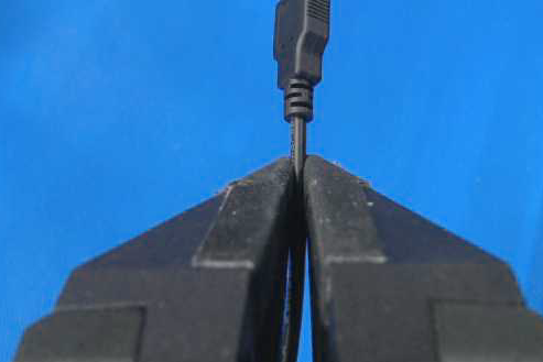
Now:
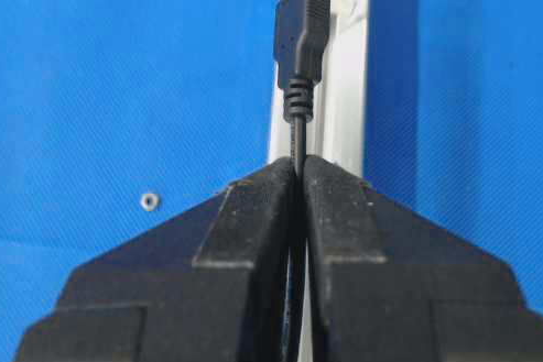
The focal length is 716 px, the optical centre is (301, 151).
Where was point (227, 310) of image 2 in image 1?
on the gripper
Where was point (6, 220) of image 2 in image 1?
out of view
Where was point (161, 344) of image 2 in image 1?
on the gripper
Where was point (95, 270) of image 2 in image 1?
on the gripper
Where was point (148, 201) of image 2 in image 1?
out of view
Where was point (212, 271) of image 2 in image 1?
on the gripper
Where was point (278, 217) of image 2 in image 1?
on the gripper
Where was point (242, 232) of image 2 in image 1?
on the gripper
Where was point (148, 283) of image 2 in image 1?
on the gripper
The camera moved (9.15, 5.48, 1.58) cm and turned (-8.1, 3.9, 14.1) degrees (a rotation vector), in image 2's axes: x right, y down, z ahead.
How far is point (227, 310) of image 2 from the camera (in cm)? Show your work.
Same point in image 1: it moves with the camera, so can't triangulate
Depth ≈ 8.7 cm
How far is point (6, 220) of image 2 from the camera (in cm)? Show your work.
Same point in image 1: out of view, so can't triangulate
Depth ≈ 23.5 cm
